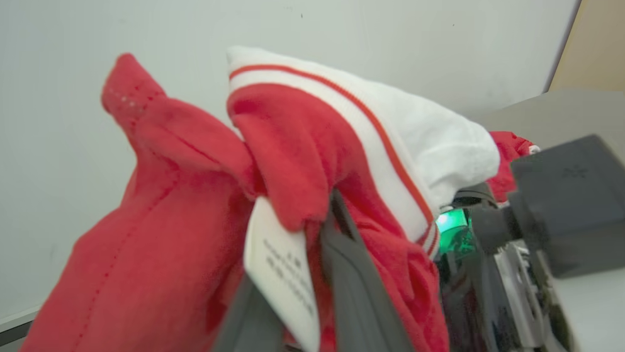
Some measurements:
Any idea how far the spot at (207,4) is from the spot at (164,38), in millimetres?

104 millimetres.

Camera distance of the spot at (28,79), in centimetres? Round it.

46 centimetres.

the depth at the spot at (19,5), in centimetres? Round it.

42 centimetres.

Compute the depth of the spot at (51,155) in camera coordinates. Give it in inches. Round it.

21 inches.

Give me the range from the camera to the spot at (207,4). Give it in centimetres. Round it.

56 centimetres.

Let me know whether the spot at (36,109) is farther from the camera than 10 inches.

Yes.

